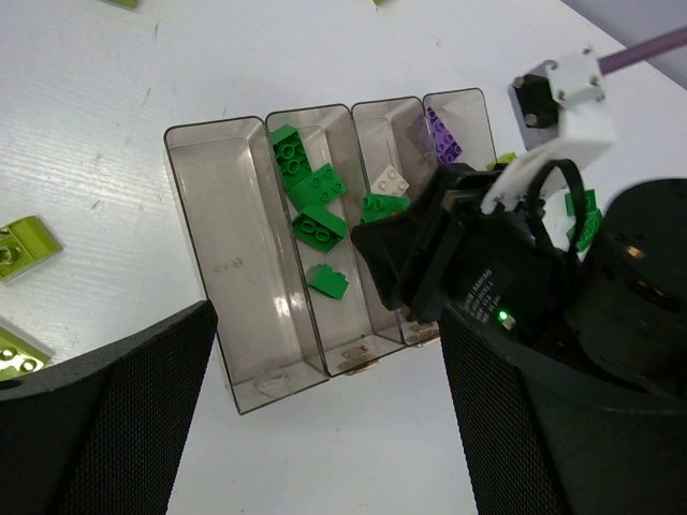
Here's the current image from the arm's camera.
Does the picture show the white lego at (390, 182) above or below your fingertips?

above

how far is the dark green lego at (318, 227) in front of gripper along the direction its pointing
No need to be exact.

roughly 19 centimeters

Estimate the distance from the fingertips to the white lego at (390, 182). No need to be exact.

roughly 30 centimeters

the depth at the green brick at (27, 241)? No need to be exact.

roughly 31 centimeters

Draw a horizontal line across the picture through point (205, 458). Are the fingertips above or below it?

above

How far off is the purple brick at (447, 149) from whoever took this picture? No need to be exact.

roughly 46 centimeters

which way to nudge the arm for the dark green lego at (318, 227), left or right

left

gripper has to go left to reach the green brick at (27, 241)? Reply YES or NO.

YES

